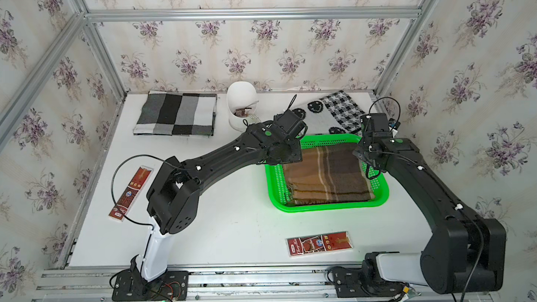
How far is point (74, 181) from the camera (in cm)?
93.5
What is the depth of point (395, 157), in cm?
56.9
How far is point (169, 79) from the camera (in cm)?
121.0
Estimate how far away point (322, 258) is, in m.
0.794
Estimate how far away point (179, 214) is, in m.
0.487
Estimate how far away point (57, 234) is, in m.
0.833
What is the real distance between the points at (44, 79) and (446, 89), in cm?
122.5
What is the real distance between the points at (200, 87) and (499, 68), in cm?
102.6
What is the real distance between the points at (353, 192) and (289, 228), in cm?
23.5
